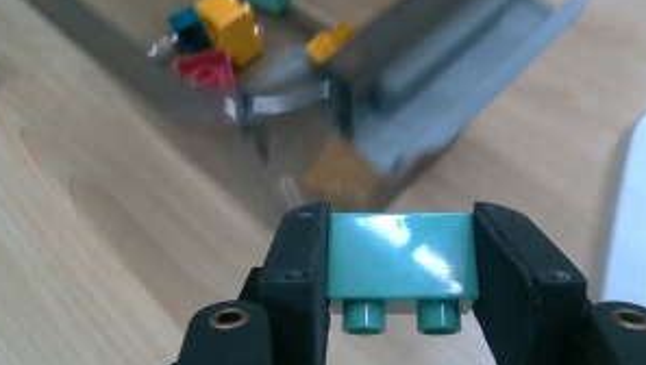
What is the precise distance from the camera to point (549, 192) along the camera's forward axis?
0.760 feet

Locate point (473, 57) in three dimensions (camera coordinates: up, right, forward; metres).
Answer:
(0.040, 0.048, 0.151)

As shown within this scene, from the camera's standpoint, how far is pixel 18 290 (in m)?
0.248

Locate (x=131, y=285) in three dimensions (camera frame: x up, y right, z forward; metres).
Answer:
(-0.051, -0.094, 0.239)

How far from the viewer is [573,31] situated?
0.950ft

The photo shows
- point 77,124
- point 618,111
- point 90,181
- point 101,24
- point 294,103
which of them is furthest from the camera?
point 77,124

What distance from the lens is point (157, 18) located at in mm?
350

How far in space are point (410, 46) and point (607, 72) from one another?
0.197m

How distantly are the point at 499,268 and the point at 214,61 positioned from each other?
0.260 m

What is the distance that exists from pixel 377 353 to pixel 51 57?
30.0 centimetres

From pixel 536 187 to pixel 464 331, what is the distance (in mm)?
85

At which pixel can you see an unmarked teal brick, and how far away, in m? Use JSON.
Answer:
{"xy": [401, 257], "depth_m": 0.089}

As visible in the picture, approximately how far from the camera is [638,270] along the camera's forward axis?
0.637 ft

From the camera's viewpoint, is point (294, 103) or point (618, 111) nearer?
point (294, 103)

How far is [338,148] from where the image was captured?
143 millimetres

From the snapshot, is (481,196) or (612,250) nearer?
(612,250)

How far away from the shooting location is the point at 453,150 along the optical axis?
0.254 meters

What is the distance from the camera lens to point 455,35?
14.4 cm
